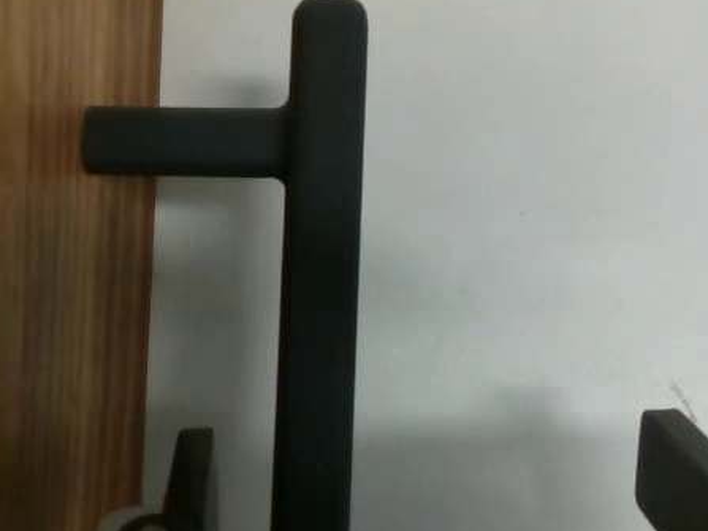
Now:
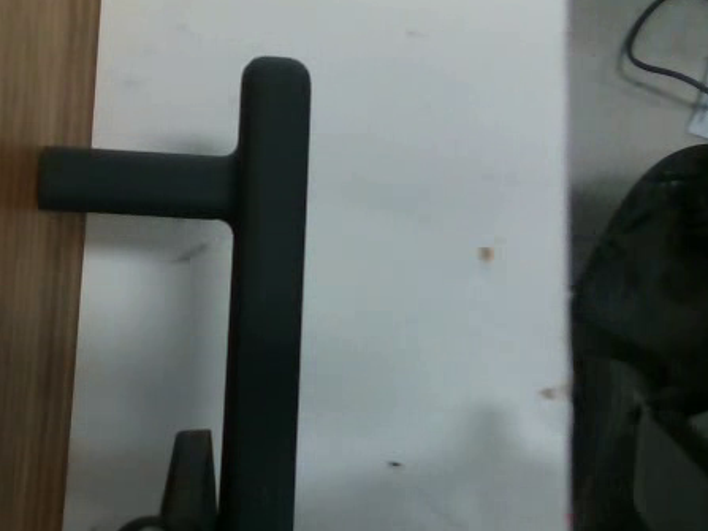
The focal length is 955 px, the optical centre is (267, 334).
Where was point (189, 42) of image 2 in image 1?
out of view
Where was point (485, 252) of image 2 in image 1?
out of view
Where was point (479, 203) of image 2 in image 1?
out of view
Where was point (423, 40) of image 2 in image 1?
out of view
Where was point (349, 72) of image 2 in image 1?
out of view
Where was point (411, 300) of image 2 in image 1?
out of view
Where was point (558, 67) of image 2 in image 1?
out of view
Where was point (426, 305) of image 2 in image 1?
out of view
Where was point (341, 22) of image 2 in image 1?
out of view
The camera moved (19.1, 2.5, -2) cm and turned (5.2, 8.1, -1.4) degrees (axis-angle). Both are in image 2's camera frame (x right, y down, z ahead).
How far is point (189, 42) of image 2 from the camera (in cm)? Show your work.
Same point in image 1: out of view, so can't triangulate
Estimated depth ~ 26.9 cm
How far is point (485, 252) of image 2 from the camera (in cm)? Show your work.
Same point in image 1: out of view, so can't triangulate
Estimated depth ~ 25.7 cm
